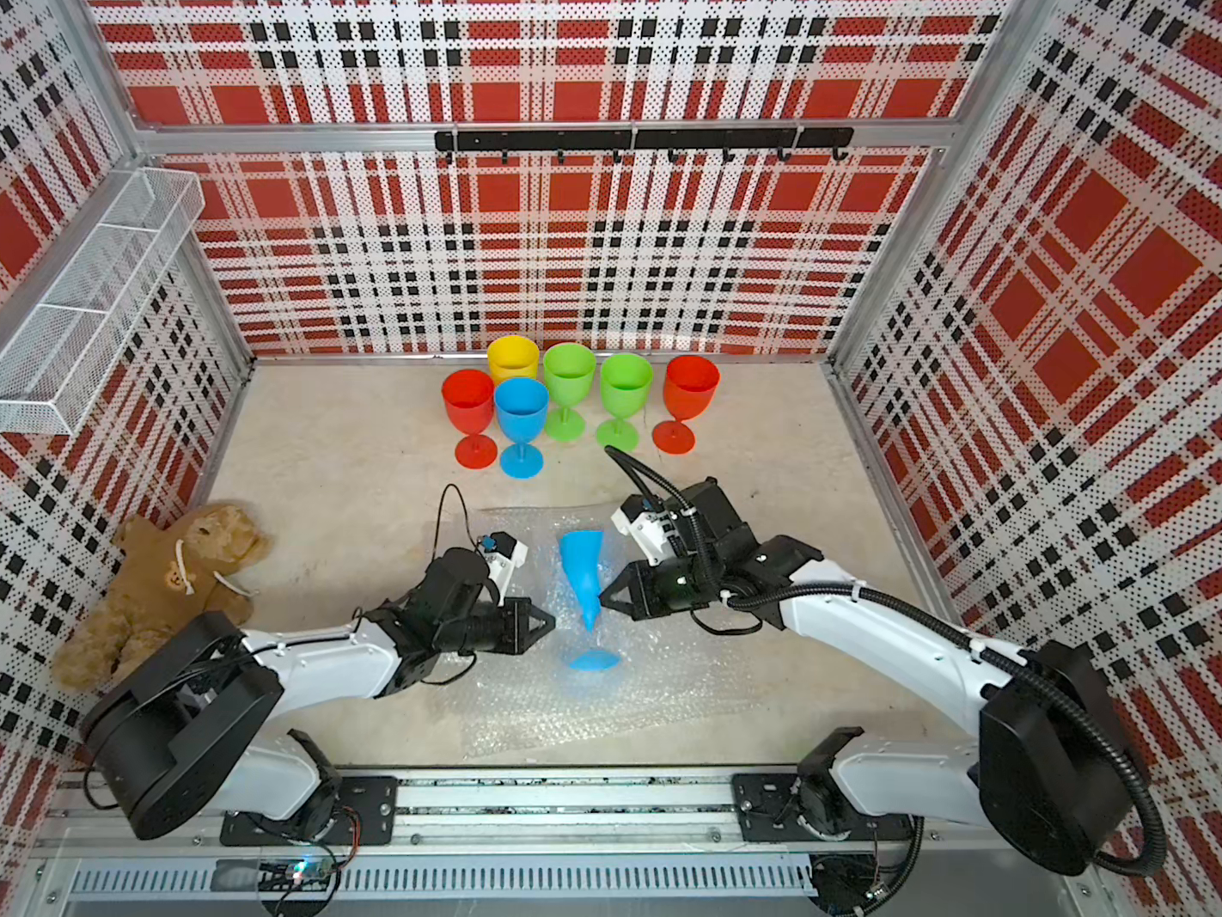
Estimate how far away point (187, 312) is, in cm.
109.8
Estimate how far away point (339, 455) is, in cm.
107.8
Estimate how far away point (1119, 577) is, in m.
0.70
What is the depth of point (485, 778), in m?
0.78
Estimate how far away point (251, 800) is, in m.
0.56
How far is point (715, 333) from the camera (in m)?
1.26
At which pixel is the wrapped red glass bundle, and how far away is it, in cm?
(468, 395), 96.3 cm
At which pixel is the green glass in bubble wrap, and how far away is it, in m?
(571, 363), 1.025 m
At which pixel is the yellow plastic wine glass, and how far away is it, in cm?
(520, 355), 106.0 cm
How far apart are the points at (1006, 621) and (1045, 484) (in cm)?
20.6
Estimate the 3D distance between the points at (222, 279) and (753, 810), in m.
1.15
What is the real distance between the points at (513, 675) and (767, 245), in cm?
82.1
